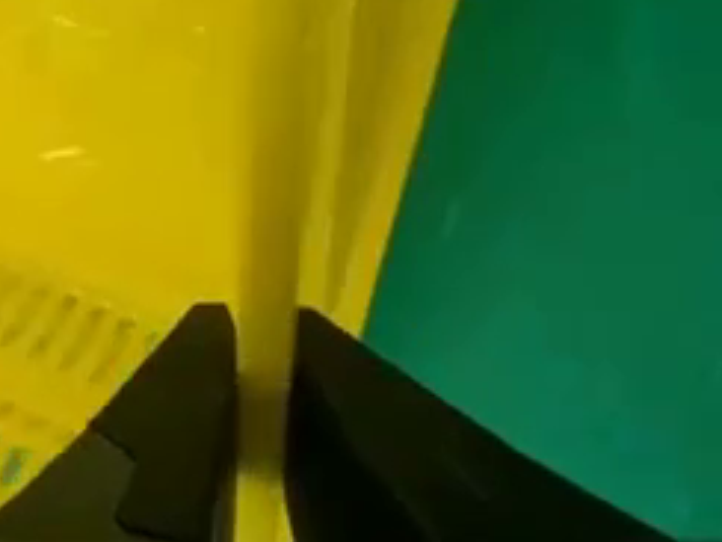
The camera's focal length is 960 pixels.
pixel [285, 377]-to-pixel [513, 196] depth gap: 11 cm
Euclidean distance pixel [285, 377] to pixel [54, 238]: 13 cm
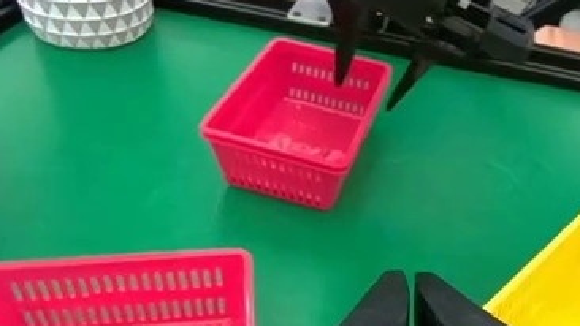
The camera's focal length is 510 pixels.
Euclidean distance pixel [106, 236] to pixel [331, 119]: 23 cm
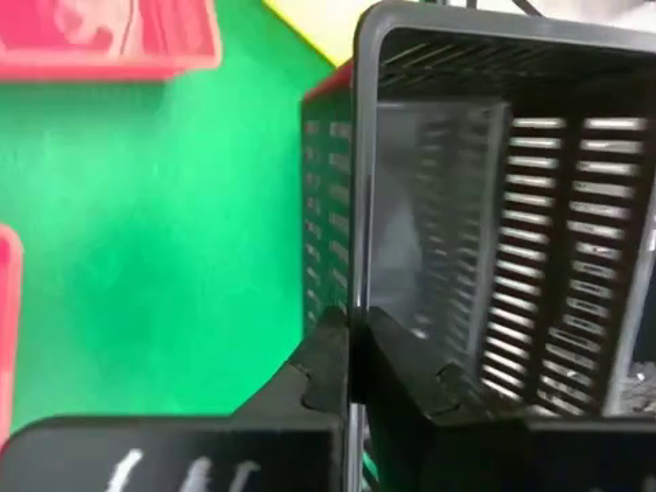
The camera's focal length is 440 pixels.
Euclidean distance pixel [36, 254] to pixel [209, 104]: 15 cm
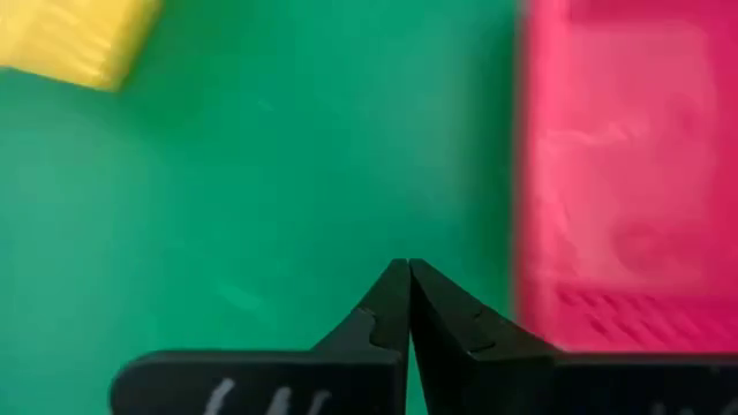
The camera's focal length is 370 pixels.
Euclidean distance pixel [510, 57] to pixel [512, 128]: 3 cm
